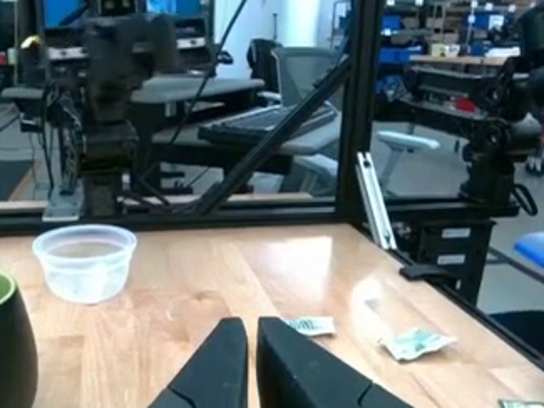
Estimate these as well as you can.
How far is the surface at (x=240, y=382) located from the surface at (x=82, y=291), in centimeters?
About 50.4 cm.
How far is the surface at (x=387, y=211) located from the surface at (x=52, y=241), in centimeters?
About 51.8 cm.
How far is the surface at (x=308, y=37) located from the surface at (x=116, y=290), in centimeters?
About 377.0 cm.
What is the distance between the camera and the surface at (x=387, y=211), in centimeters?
About 88.0 cm.
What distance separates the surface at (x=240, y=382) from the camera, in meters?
About 0.076 m.
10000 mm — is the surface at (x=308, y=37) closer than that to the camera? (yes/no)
Yes.
